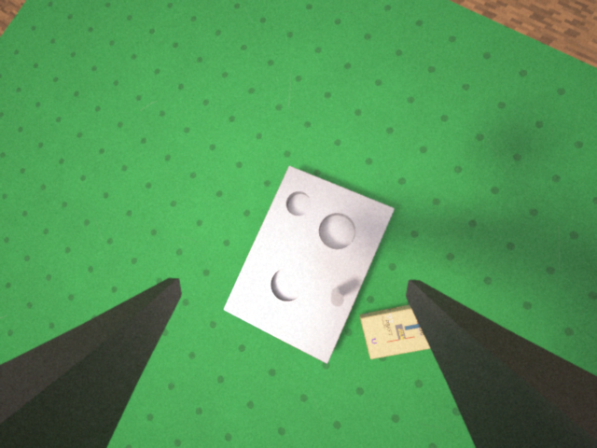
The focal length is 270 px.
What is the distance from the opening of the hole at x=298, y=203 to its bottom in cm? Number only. 1.5
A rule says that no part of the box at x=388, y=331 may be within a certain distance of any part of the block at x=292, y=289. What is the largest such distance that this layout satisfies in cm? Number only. 1.4
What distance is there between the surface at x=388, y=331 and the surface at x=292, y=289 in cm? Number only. 10.8
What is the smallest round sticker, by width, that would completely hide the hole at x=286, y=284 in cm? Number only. 3.6
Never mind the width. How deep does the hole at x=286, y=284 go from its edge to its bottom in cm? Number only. 1.3
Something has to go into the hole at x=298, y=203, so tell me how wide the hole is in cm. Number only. 2.7
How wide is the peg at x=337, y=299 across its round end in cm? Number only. 1.2
